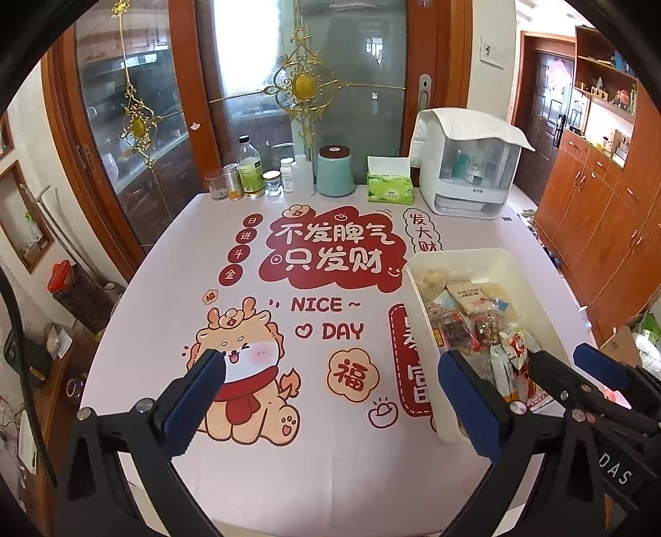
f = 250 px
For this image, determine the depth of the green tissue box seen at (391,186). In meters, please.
0.654 metres
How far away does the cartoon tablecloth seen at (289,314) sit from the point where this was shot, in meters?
0.450 metres
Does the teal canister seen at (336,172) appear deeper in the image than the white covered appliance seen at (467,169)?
Yes
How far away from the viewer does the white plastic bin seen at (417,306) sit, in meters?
0.362 metres
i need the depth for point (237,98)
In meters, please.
0.586 metres
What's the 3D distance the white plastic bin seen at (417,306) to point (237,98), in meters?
0.749 metres
